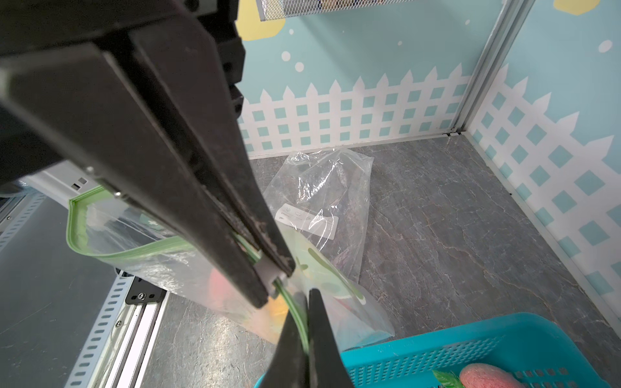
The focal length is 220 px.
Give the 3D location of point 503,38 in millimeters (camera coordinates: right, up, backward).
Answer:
(417, 293, -457)

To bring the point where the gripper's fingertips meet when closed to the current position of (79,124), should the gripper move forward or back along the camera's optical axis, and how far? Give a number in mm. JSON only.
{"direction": "back", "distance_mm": 48}

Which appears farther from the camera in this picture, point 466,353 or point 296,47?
point 296,47

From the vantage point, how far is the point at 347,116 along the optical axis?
0.61 meters

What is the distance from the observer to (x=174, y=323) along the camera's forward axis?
0.38m

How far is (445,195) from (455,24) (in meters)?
0.34

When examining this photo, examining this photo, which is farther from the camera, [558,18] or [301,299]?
[558,18]

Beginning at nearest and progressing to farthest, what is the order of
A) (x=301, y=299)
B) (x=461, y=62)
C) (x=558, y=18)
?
(x=301, y=299)
(x=558, y=18)
(x=461, y=62)

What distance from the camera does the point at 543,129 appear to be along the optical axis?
42.2cm

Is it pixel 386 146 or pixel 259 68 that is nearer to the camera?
pixel 259 68

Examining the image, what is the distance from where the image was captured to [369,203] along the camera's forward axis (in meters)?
0.49

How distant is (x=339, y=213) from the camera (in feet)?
1.57

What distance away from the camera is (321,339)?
2.80 inches

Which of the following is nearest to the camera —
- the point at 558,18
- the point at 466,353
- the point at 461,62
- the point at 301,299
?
the point at 301,299

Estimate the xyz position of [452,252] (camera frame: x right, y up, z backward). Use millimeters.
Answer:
(273, -112, -405)

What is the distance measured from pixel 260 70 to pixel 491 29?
1.696ft

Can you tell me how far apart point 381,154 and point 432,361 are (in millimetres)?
420

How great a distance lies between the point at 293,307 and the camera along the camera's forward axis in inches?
3.13

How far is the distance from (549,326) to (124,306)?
0.64 meters

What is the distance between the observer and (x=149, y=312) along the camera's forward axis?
39.7 cm

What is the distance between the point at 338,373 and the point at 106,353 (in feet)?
1.65

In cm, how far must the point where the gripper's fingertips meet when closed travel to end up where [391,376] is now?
29.5

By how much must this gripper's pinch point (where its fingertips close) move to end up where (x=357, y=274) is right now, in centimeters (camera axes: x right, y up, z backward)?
(9.5, -9.7, -30.3)

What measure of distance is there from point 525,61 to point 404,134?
0.920 feet

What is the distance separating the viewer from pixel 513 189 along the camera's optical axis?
1.607 feet

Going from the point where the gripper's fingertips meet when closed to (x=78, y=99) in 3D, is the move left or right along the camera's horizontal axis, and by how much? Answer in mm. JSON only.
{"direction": "left", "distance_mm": 50}

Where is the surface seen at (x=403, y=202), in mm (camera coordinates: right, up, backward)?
(215, -29, -481)
